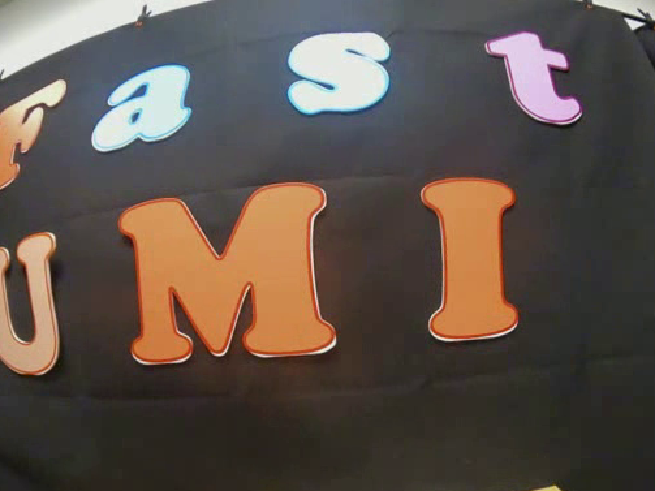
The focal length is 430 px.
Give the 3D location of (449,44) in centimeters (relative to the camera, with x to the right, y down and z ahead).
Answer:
(20.6, -44.7, 68.6)

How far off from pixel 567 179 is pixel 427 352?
0.424 meters

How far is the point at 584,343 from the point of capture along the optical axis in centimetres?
60.5

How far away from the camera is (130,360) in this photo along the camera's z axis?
653 mm

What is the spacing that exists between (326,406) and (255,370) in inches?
5.25

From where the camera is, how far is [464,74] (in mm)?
675

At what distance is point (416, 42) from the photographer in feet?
2.259

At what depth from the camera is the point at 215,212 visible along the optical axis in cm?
65.6

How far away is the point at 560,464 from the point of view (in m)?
0.590

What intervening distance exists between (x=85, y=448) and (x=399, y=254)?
0.750 m

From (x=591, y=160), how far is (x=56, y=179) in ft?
3.340

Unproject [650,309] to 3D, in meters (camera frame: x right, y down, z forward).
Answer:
(0.597, 0.101, 0.600)

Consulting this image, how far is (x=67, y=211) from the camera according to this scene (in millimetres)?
692

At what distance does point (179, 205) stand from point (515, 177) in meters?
0.551

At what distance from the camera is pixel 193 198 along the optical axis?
0.664 meters

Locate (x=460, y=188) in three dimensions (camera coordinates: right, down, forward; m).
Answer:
(0.205, -0.109, 0.635)

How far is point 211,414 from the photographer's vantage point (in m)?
0.639

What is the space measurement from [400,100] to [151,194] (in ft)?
1.477
